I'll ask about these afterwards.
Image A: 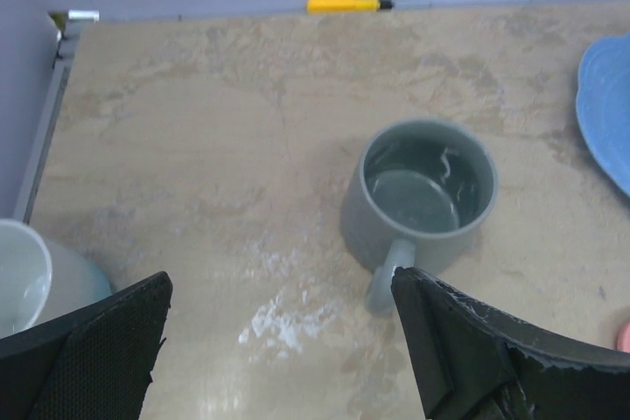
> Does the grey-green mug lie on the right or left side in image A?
right
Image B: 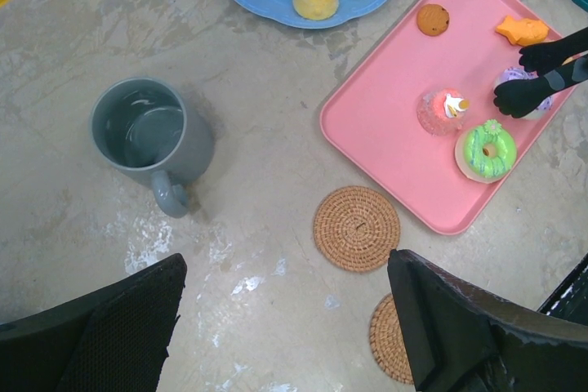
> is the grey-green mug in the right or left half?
left
